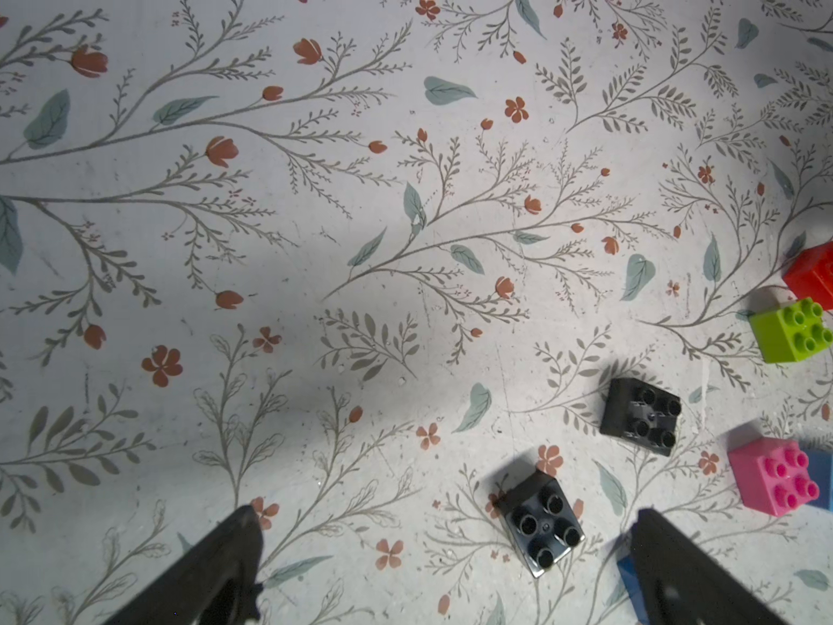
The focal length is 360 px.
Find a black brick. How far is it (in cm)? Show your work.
Pixel: (544, 522)
Edge pixels: (511, 536), (569, 508)
Size in pixels = √((569 − 511)² + (536 − 508)²) = 64 px
Physical size ≈ 3.1 cm
Distance = focal length × physical size ÷ size in pixels = 360 × 3.1 ÷ 64 = 17.4 cm
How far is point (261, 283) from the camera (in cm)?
18.2
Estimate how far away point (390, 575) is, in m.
0.17
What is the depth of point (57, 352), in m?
0.16
